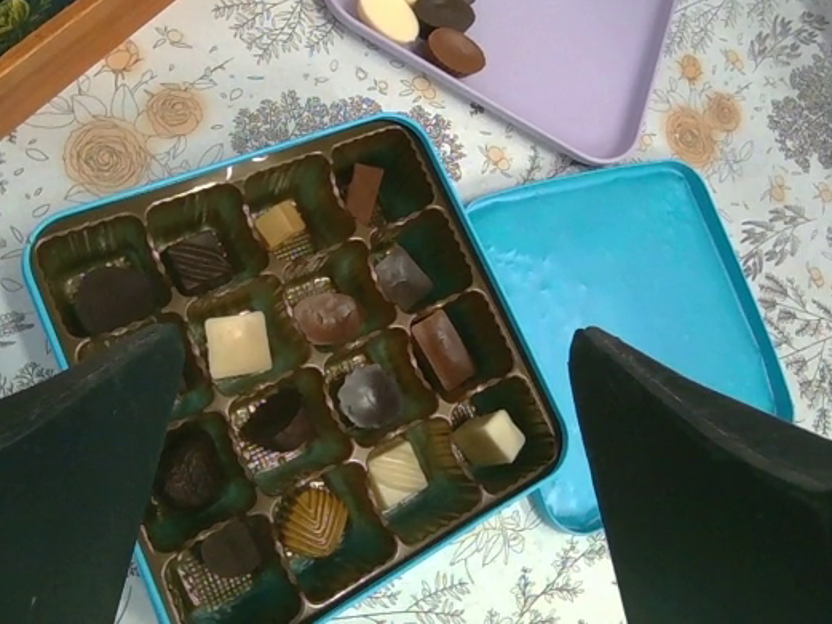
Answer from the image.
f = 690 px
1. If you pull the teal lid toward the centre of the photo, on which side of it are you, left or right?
left
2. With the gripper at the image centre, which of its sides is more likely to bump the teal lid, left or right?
right
